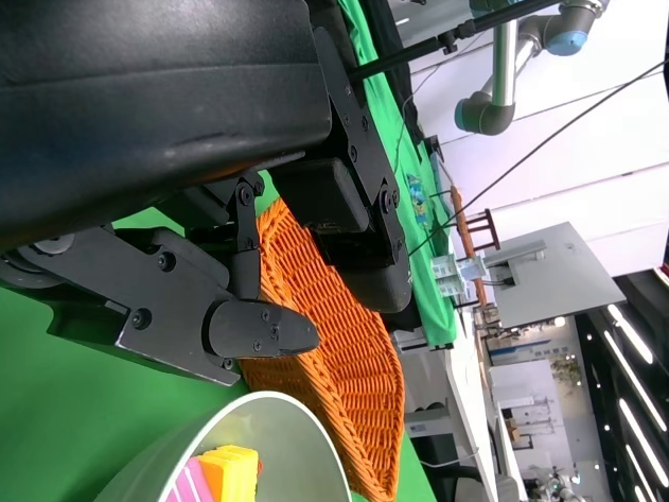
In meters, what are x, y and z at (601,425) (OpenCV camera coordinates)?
(3.054, 1.988, 4.641)

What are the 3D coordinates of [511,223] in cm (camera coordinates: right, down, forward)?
(86.5, -13.5, 201.6)

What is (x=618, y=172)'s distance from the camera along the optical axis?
1.82m

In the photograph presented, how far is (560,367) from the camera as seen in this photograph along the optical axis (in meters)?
4.82

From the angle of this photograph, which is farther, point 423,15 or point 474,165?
point 474,165

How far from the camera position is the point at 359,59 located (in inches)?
31.84

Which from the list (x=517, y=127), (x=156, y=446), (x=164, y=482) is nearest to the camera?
(x=164, y=482)

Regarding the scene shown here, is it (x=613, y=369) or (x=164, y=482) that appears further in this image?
(x=613, y=369)

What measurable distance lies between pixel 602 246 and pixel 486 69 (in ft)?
3.68

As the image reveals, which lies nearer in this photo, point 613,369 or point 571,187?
point 571,187

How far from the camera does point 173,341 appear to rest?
0.297 feet

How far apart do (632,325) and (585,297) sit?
170.07 inches

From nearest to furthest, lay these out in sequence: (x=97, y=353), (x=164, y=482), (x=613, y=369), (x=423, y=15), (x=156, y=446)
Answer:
(x=164, y=482) < (x=156, y=446) < (x=97, y=353) < (x=423, y=15) < (x=613, y=369)

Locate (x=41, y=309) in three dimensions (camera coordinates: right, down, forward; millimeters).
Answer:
(-162, 32, 230)

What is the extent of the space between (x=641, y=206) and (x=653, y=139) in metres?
0.34

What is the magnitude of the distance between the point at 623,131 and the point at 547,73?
16.74 inches

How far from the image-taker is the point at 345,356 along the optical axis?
1.682ft

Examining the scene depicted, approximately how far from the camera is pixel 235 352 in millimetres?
107

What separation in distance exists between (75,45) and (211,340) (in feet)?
0.22

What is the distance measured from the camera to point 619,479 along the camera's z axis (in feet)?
14.90

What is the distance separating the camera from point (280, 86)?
78 mm

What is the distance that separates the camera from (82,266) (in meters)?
0.07

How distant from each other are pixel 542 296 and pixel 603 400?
14.487 feet
